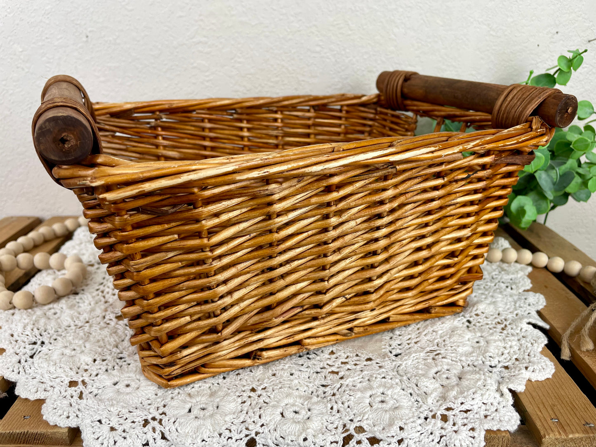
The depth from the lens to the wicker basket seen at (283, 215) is 397 mm.
